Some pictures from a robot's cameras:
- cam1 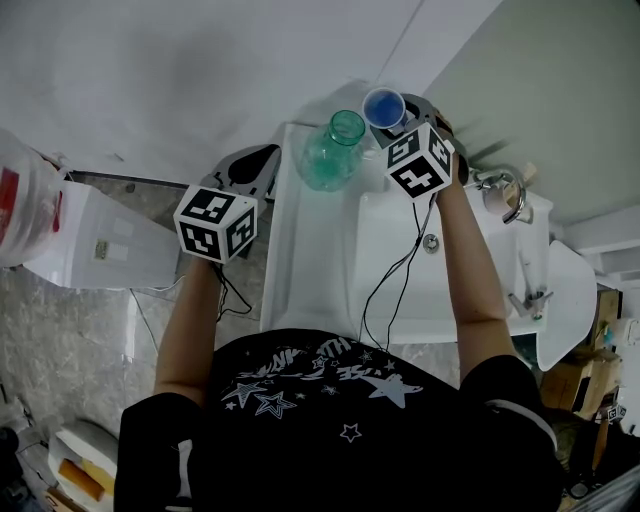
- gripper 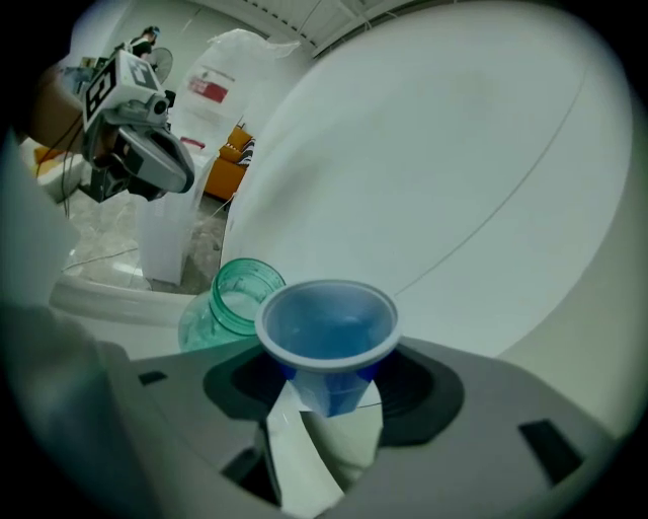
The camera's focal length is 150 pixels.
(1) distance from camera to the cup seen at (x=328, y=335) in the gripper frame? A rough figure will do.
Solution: Roughly 11 centimeters.
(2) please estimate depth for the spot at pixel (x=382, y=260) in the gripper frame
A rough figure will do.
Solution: Roughly 17 centimeters.
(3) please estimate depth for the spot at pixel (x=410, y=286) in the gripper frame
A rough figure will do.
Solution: Roughly 14 centimeters.
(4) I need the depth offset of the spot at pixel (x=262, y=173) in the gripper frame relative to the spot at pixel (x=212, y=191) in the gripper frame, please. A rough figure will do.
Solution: Roughly -57 centimeters.
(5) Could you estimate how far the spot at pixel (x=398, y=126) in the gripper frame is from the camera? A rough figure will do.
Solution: Roughly 18 centimeters.
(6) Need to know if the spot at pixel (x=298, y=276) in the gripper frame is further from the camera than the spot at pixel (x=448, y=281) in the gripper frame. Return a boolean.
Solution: True
